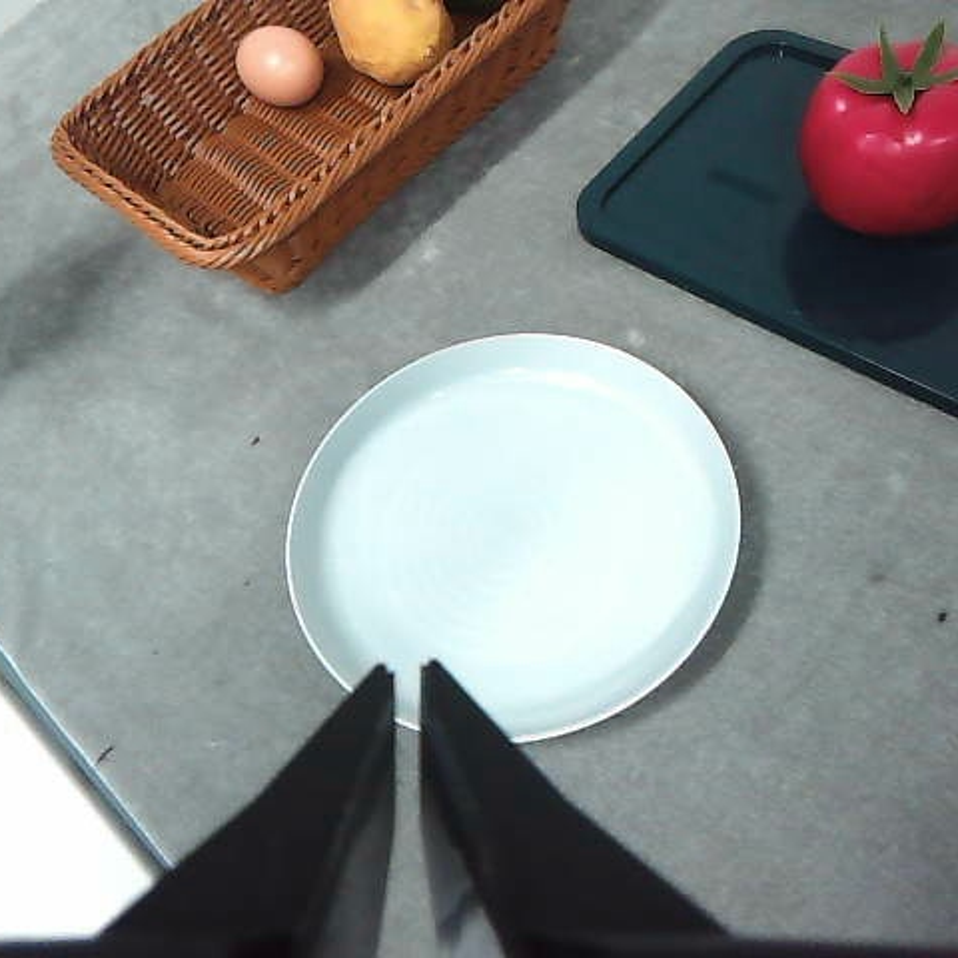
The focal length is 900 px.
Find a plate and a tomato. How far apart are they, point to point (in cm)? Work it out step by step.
Plate: at (517, 529), depth ≈ 37.9 cm
Tomato: at (909, 138), depth ≈ 35.1 cm
Gap in the image plane ≈ 21.4 cm
Depth gap = 37.9 − 35.1 = 2.8 cm
Distance = √(gap in the image plane² + depth gap²) = √(21.4² + 2.8²) = 21.6 cm
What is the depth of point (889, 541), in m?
0.338
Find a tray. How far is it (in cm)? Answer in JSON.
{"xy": [727, 198], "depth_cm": 43.6}
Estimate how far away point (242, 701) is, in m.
0.379
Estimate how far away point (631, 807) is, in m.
0.317
